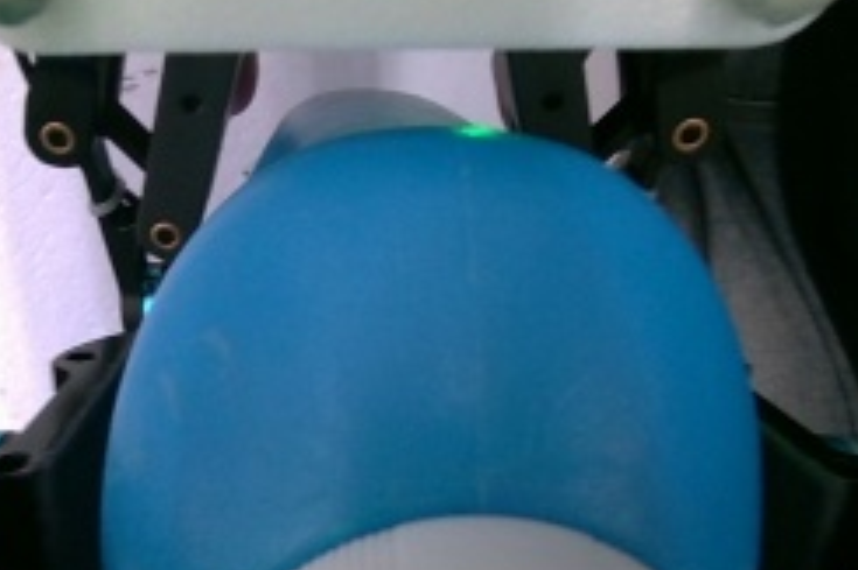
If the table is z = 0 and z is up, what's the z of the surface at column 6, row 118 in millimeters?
Approximately 0mm.
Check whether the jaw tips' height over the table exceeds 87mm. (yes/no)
Yes.
